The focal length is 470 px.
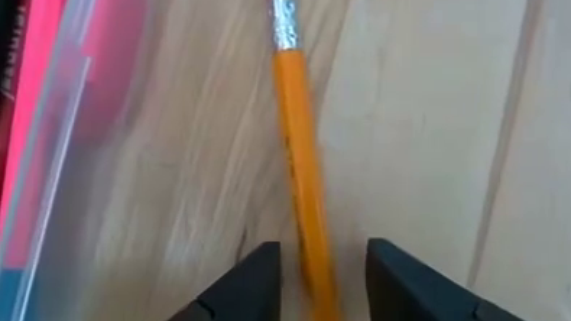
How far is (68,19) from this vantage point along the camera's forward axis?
0.335ft

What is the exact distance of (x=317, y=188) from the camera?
0.106 metres

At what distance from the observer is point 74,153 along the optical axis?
11.0cm

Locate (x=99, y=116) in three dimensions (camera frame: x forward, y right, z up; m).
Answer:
(0.112, -0.044, 0.010)

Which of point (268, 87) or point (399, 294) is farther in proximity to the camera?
point (268, 87)

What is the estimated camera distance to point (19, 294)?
9.6cm

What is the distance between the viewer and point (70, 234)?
0.354 ft

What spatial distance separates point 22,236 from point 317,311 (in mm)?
65

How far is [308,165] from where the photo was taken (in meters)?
0.106

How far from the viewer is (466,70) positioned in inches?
4.41

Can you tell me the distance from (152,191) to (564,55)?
0.103m

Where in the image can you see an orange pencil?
(302, 165)

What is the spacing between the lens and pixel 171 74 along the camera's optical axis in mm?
113

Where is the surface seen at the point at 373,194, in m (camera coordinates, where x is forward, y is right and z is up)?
(0.108, 0.020, -0.008)

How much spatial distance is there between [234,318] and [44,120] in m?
0.063

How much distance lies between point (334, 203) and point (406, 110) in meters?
0.028
